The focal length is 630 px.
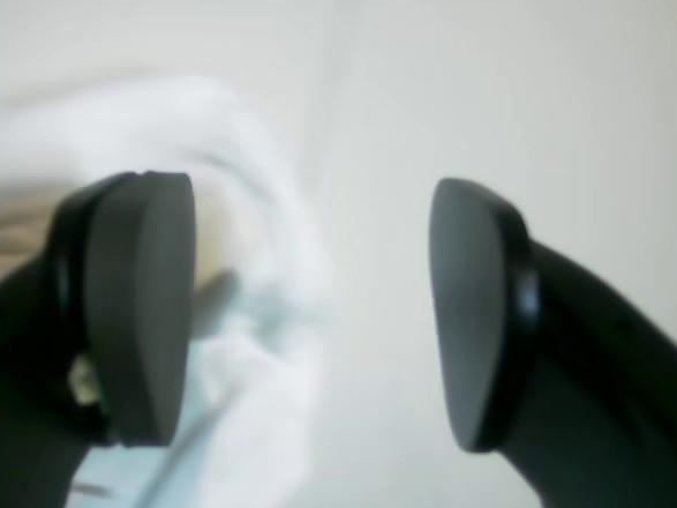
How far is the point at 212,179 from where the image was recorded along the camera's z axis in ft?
0.76

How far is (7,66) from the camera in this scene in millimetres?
202

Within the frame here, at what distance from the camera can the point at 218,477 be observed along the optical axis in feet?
0.74

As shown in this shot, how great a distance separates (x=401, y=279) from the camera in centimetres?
26.9

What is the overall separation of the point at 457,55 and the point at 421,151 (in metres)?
0.05

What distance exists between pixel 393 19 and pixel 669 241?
0.20 m

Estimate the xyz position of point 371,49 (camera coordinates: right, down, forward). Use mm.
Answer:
(13, -84, 265)

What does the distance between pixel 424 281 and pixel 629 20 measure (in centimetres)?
18.3

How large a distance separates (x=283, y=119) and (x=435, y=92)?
0.07 meters

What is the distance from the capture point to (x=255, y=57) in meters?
0.24

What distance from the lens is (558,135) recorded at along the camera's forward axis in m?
0.31

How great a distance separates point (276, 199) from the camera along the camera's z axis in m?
0.24

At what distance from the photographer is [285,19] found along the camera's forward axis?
24.8cm

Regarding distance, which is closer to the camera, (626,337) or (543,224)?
(626,337)

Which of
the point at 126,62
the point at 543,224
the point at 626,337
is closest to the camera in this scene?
the point at 626,337

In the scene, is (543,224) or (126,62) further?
(543,224)

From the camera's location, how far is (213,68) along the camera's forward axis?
0.23 metres

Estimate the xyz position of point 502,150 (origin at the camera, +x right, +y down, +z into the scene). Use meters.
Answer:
(0.074, -0.047, 0.295)

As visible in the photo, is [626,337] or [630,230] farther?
[630,230]

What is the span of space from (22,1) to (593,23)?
0.857ft

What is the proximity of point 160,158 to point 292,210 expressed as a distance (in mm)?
53

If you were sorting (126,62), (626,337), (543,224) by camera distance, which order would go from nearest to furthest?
(626,337), (126,62), (543,224)

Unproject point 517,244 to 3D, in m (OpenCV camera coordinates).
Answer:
(0.024, -0.001, 0.088)
